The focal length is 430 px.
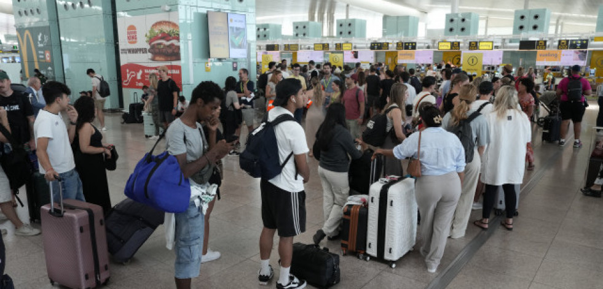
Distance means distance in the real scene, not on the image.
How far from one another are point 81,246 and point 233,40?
31.7 feet

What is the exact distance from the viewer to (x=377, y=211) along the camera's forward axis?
386 centimetres

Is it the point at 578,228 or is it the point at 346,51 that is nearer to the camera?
the point at 578,228

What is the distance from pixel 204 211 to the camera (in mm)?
3100

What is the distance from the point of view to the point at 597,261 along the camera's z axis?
4.09m

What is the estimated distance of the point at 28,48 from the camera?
16.8m

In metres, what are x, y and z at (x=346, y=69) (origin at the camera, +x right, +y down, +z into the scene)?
(1.48, -2.44, 14.01)

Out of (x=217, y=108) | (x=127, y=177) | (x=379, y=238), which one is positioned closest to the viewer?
(x=217, y=108)

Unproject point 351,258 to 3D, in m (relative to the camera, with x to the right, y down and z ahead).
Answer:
(0.47, 1.09, 4.09)

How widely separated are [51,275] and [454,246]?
12.2 ft

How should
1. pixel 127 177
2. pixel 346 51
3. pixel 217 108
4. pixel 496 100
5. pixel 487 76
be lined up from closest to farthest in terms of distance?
1. pixel 217 108
2. pixel 496 100
3. pixel 127 177
4. pixel 487 76
5. pixel 346 51

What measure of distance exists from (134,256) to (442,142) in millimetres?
3024

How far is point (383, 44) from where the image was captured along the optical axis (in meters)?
18.2

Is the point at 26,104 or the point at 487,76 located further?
the point at 487,76

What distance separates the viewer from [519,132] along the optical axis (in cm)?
458

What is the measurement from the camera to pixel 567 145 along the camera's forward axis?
9.80 meters

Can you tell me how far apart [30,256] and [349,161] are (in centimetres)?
324

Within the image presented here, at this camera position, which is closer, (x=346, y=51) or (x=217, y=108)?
(x=217, y=108)

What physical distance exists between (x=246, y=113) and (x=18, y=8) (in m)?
13.5

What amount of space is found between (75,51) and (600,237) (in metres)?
15.8

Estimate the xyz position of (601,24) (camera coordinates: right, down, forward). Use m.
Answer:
(9.59, -3.83, 13.77)

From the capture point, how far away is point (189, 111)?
3043 mm

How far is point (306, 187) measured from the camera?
6.44 meters
